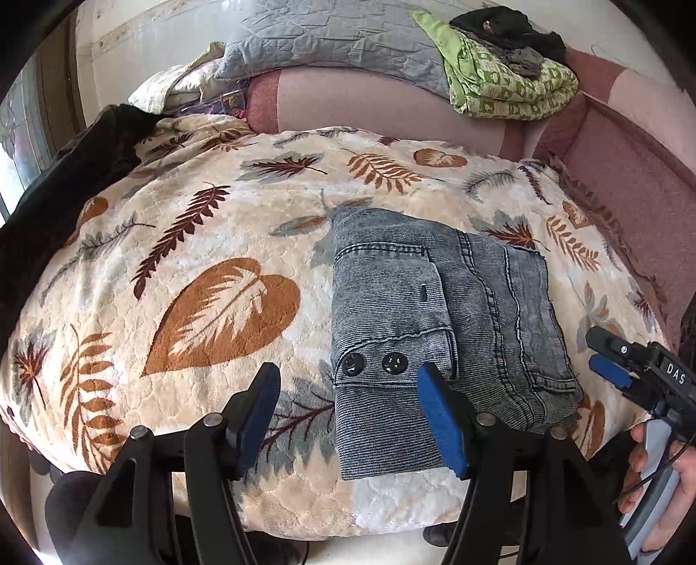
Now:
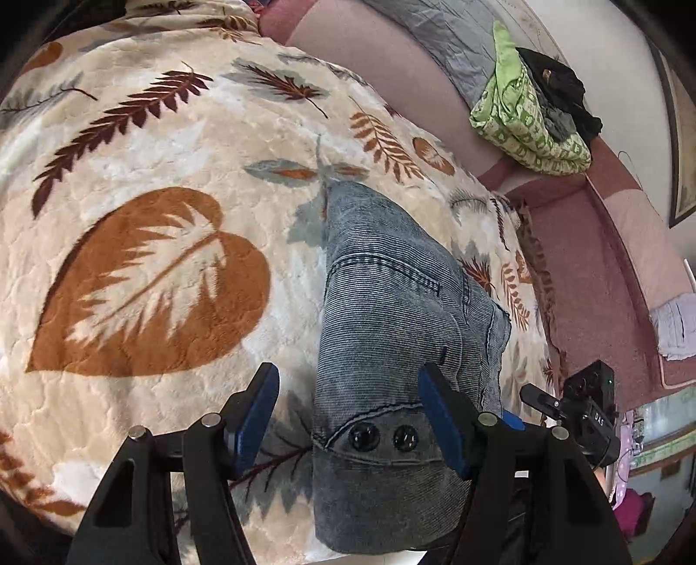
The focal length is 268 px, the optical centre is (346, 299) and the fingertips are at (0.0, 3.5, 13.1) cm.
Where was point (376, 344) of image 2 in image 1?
[358, 299]
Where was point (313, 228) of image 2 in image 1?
[329, 253]
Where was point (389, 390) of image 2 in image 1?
[376, 328]
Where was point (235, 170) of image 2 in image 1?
[264, 237]
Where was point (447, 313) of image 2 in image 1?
[429, 263]
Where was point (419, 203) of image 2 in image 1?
[424, 201]
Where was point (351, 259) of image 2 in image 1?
[338, 255]
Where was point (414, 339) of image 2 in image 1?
[390, 287]
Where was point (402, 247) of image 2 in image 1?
[376, 233]
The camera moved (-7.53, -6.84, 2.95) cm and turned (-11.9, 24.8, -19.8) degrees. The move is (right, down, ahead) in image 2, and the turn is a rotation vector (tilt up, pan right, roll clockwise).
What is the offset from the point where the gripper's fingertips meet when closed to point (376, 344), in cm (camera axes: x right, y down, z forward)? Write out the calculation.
Match in image 1: (358, 299)
Lens distortion: small
Corrected for the turn = (358, 299) rotated by (11.9, -24.8, 19.8) degrees = (247, 223)
Disparity in x = 247 - 376 = -129 px
Pixels from centre = 247 - 346 = -99 px
Depth = (focal length * move right - pixels from centre * move ahead) / disparity = (268 * (-7.53) - (-99) * 2.95) / (-129) = (-2018.04 - (-292.05)) / (-129) = -1725.99 / (-129) = 13.4 cm
Right of the camera = (x - centre x) * depth / focal length = (376 - 346) * 13.4 / 268 = 1.5 cm
Down from the camera = (y - centre y) * depth / focal length = (344 - 299) * 13.4 / 268 = 2.2 cm
From the fingertips = (right, down, depth) - fingertips = (1.5, 2.2, 13.4) - (0.0, 3.5, 13.1) = (1.5, -1.3, 0.3) cm
Would the fingertips close on that exact spot? maybe
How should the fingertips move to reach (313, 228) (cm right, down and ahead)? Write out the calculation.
Match in image 1: (329, 253)
Lens distortion: small
Corrected for the turn = (329, 253) rotated by (11.9, -24.8, 19.8) degrees = (230, 157)
Disparity in x = 230 - 313 = -83 px
Pixels from centre = 230 - 346 = -116 px
Depth = (focal length * move right - pixels from centre * move ahead) / disparity = (268 * (-7.53) - (-116) * 2.95) / (-83) = (-2018.04 - (-342.2)) / (-83) = -1675.84 / (-83) = 20.2 cm
Right of the camera ~ -2.6 cm
Down from the camera ~ -5.5 cm
From the fingertips = (right, down, depth) - fingertips = (-2.6, -5.5, 20.2) - (0.0, 3.5, 13.1) = (-2.6, -9.0, 7.1) cm
Would the fingertips close on that exact spot? no
